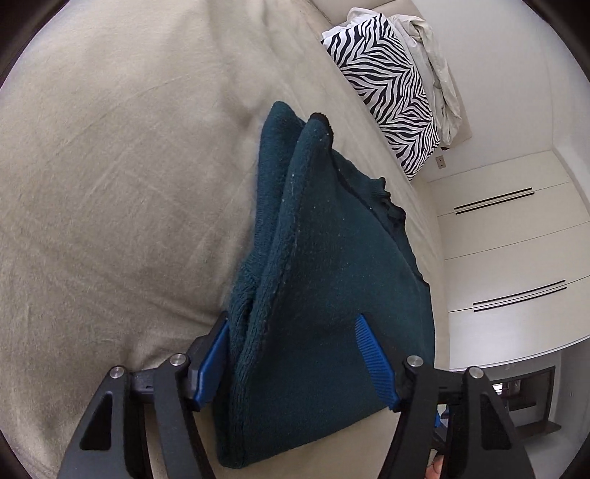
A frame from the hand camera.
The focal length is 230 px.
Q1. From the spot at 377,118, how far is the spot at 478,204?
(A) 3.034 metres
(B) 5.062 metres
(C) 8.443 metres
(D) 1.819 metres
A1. D

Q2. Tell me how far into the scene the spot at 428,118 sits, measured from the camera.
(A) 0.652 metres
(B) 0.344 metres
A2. A

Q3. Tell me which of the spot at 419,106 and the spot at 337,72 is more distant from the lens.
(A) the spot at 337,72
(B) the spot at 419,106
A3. B

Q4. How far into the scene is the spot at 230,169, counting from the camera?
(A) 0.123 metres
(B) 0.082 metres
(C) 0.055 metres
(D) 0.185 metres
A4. A

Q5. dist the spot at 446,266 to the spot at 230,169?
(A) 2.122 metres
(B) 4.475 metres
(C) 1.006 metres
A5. A

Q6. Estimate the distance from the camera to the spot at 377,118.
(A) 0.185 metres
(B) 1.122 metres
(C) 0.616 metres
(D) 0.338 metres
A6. C

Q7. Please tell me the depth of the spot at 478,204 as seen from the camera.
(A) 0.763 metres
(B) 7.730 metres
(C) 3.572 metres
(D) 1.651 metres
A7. D

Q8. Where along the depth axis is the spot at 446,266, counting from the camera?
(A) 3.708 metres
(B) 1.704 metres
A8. B

